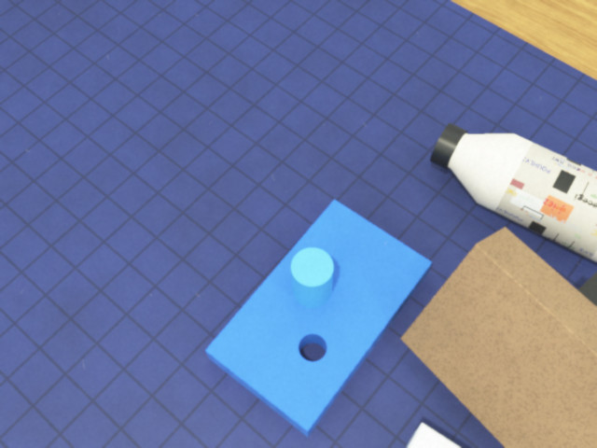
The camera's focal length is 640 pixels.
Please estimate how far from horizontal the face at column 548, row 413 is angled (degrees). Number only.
59

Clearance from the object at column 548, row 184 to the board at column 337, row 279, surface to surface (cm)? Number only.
5.6

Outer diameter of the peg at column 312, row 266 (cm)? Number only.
2.5

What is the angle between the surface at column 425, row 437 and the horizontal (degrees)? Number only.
0

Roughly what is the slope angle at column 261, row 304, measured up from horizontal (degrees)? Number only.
0

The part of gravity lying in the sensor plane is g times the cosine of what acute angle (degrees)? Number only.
62

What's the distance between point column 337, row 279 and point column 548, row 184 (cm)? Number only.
14.6

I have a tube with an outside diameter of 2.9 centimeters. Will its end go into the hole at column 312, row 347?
No.

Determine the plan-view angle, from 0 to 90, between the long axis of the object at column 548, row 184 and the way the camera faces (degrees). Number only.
55

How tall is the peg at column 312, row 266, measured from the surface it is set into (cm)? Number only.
3.5

